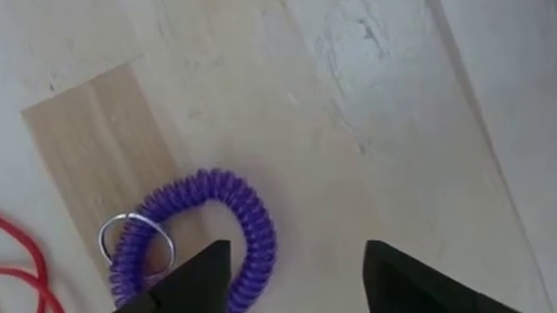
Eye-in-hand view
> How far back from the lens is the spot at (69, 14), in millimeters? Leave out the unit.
127
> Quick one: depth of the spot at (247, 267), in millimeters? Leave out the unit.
127
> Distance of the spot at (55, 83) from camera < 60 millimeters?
no
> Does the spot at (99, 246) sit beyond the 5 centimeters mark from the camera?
yes
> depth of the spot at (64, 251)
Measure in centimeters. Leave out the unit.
13
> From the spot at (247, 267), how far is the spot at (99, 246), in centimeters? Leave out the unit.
5
